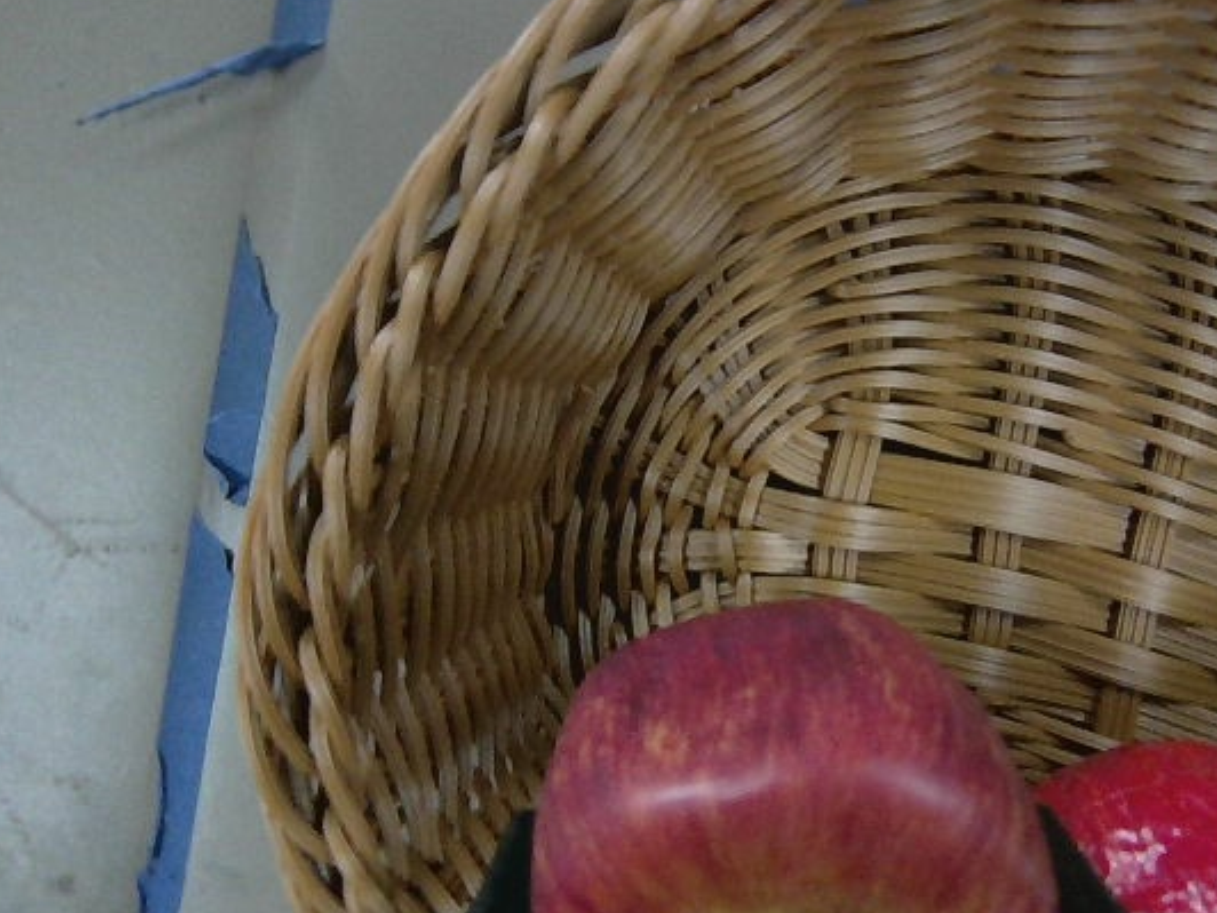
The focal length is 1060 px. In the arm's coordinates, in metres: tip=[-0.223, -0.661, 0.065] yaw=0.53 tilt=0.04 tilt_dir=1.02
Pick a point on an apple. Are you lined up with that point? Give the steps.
Apple: at (790, 829)
Going straight down, the gripper lands at: (780, 866)
Offset right in the image ≈ -0.003 m
Offset up in the image ≈ 0.023 m
Image right, in the arm's axes = (cos(yaw), sin(yaw)) = (cos(0.53), sin(0.53)) = (0.863, 0.506)
Image up, in the arm's axes = (-sin(yaw), cos(yaw)) = (-0.506, 0.863)
Move = offset right · image right + offset up · image up = -0.003 · (0.863, 0.506) + 0.023 · (-0.506, 0.863) = (-0.014, 0.018) m
Goal = tip + move = (-0.223, -0.661) + (-0.014, 0.018) = (-0.237, -0.643) m
Distance to move = √((-0.014)² + 0.018²) = 0.023 m
Lined up (within 0.02 m)? 0.023 ≥ 0.02, so no
